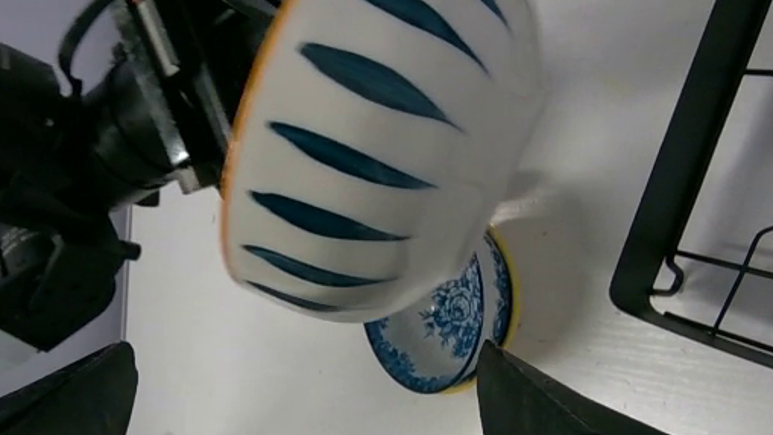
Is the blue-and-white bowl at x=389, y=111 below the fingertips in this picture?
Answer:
no
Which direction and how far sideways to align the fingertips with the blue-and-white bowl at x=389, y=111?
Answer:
right: 18 millimeters
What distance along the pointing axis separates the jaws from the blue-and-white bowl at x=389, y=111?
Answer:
about 20 millimeters
